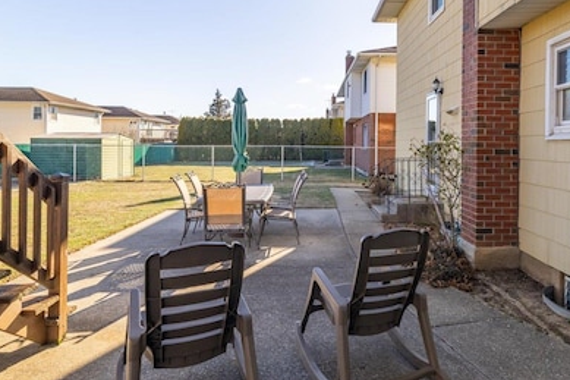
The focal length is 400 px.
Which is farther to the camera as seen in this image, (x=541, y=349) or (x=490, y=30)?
(x=490, y=30)

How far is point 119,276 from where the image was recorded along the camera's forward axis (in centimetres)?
541

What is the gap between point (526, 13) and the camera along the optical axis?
425 cm

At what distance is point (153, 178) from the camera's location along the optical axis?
18974mm

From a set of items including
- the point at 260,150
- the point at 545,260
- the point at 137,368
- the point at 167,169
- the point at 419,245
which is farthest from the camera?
the point at 260,150

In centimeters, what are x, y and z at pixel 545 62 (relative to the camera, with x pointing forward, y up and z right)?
(426, 149, 305)

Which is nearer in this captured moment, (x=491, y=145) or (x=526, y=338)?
(x=526, y=338)

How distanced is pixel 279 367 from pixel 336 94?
31.4 metres

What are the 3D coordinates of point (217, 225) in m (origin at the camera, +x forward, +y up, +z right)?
(6.35, -0.50, -1.00)

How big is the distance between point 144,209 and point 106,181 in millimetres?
8190

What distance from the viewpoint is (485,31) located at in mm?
4850

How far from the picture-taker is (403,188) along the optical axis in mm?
9819

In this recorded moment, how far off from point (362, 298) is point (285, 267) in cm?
291

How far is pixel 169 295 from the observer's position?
237 centimetres

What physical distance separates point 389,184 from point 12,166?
896 centimetres

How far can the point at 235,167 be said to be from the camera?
8347mm

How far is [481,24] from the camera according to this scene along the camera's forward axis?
473 cm

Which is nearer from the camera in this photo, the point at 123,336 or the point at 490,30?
the point at 123,336

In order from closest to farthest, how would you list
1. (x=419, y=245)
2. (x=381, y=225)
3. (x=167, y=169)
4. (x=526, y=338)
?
(x=419, y=245) → (x=526, y=338) → (x=381, y=225) → (x=167, y=169)

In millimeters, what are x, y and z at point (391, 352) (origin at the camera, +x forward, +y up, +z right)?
(3314, -1295, 883)

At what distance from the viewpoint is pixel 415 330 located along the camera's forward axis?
3693 millimetres

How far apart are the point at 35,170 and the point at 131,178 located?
16263 millimetres

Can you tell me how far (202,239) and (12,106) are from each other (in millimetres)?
23506
